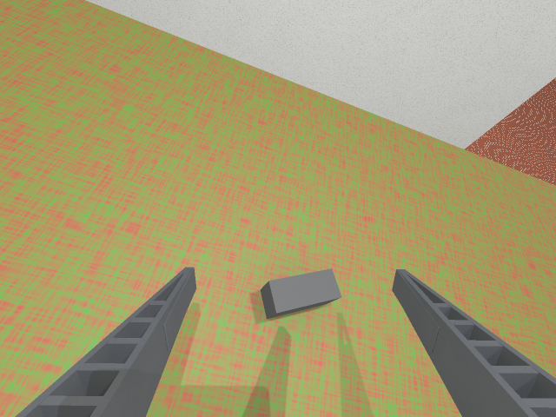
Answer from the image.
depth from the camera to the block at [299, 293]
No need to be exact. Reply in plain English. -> The block at [299, 293] lies at roughly 18 cm from the camera.
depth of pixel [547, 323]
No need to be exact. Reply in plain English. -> Pixel [547, 323] lies at roughly 27 cm from the camera.
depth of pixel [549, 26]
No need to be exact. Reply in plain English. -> Pixel [549, 26] lies at roughly 44 cm from the camera.
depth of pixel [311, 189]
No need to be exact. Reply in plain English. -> Pixel [311, 189] lies at roughly 27 cm from the camera.
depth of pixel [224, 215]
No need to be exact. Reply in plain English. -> Pixel [224, 215] lies at roughly 23 cm from the camera.
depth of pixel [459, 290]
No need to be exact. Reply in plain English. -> Pixel [459, 290] lies at roughly 26 cm from the camera.
